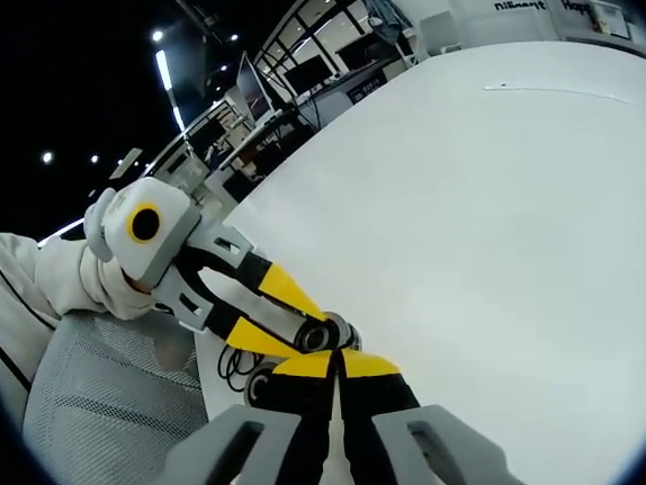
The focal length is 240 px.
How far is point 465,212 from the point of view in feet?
0.51

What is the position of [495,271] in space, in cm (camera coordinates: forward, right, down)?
(11.3, 10.1, 1.8)

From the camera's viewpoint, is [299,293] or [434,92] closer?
[299,293]

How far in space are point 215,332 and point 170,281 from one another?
60mm

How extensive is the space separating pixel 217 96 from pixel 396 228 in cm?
564.1

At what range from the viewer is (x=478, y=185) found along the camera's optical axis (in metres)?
0.16

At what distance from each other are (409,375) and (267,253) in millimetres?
229

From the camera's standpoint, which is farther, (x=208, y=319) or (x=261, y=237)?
(x=261, y=237)

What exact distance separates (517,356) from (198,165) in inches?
210.18

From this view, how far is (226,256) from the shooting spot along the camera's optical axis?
16.0 cm

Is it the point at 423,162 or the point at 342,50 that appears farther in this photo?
the point at 342,50

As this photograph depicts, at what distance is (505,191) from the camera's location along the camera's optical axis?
0.459ft

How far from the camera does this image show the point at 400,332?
0.422 feet

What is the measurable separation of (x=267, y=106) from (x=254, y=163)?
10.723ft

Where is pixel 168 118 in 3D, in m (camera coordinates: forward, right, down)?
(3.746, -3.286, -2.584)

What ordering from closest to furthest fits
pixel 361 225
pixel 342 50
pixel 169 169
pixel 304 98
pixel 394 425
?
pixel 394 425 → pixel 361 225 → pixel 304 98 → pixel 342 50 → pixel 169 169

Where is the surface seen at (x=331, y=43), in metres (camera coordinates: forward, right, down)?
(2.923, 0.116, -3.288)

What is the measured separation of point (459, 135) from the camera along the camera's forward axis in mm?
223

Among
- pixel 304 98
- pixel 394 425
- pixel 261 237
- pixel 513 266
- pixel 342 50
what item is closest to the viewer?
pixel 394 425

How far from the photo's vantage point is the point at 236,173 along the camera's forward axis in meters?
3.68

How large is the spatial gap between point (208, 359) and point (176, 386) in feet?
0.29

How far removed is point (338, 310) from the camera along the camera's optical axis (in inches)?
6.67

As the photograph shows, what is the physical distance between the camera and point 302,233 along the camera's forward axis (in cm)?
27.8
